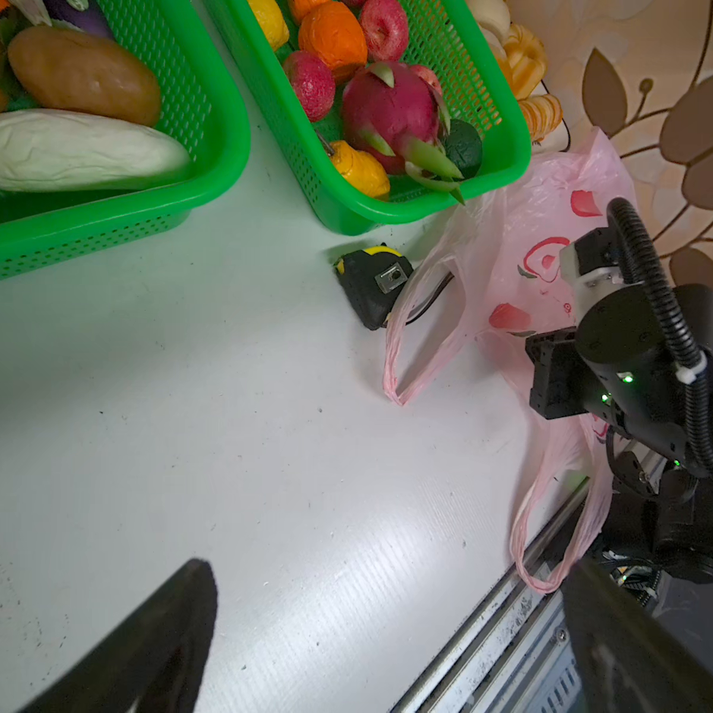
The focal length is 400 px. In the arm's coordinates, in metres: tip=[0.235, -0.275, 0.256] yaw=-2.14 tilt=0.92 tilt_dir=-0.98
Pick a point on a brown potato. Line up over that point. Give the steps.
Brown potato: pixel (78, 72)
Going straight down, the gripper lands at: (235, 538)
Error right in the picture ~ -0.144 m
Error up in the picture ~ 0.277 m
Picture right, in the arm's axes = (cos(yaw), sin(yaw)) = (cos(-2.14), sin(-2.14)) = (-0.539, -0.842)
Picture up, in the arm's axes = (-sin(yaw), cos(yaw)) = (0.842, -0.539)
Move = error right * picture right + error up * picture up = -0.144 * (-0.539, -0.842) + 0.277 * (0.842, -0.539) = (0.311, -0.028) m
Target = tip + move = (0.235, -0.275) + (0.311, -0.028) = (0.546, -0.303) m
Distance to move = sqrt(0.311**2 + (-0.028)**2) = 0.312 m
Already lined up (within 0.02 m)? 0.312 >= 0.02, so no
